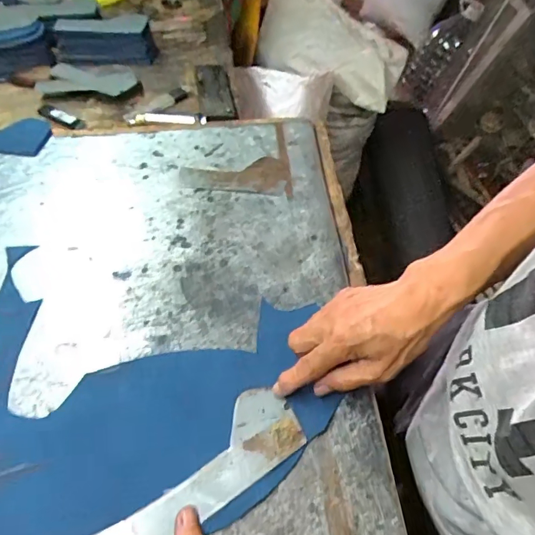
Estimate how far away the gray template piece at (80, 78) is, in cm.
67.4
